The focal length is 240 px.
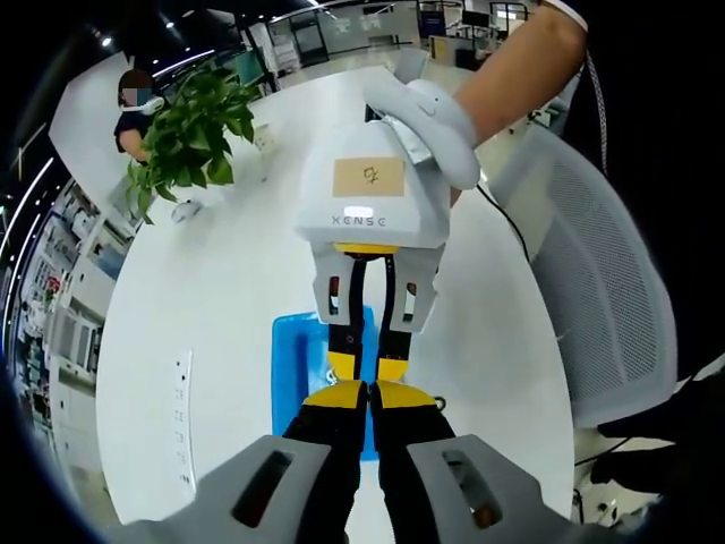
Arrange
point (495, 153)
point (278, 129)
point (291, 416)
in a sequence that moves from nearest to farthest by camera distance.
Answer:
point (291, 416) < point (278, 129) < point (495, 153)

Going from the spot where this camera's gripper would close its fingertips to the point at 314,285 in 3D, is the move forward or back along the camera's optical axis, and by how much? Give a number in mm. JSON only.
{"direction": "forward", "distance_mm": 49}

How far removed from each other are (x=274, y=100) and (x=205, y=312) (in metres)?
1.28

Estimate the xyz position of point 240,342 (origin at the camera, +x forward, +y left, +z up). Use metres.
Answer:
(0.321, 0.195, -0.108)

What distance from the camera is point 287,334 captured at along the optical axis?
0.926 feet

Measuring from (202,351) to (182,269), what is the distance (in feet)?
0.77

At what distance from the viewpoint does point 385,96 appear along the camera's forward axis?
0.243ft

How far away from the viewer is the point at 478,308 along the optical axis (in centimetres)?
28.8

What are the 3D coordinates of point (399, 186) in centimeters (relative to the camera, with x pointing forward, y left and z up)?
(8.0, -1.1, 3.1)

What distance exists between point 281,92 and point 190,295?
56.17 inches

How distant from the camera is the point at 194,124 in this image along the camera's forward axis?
11.91 inches

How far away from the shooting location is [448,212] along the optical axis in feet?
0.35

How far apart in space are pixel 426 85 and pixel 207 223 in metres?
0.61

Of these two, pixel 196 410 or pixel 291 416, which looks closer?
pixel 291 416

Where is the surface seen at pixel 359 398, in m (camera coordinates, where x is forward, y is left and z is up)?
(0.094, 0.003, -0.054)

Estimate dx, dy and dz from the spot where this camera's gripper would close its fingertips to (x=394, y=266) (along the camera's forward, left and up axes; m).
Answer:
(0.038, -0.014, 0.062)

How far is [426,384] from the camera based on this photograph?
25.4 cm

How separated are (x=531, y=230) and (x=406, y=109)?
0.38 m

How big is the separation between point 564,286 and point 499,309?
0.13m

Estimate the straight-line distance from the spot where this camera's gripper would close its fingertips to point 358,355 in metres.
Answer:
0.05

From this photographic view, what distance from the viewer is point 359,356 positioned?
6.65 inches

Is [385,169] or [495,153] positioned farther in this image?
[495,153]

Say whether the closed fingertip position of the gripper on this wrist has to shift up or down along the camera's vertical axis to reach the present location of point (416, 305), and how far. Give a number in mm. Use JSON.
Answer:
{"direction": "up", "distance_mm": 37}

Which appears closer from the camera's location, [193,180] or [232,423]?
[232,423]

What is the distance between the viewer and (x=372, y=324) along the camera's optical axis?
0.881 feet

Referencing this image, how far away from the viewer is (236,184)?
0.56 meters

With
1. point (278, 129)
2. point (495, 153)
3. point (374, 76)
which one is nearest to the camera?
point (278, 129)
